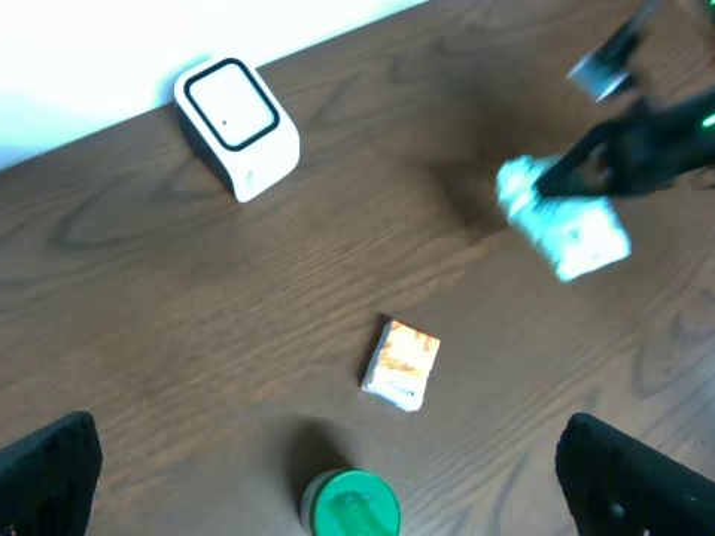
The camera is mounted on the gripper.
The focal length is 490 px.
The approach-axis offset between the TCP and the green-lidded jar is 17.5 centimeters.
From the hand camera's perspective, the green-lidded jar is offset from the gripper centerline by 24.0 centimeters down.
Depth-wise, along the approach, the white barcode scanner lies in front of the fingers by 41.9 centimeters.
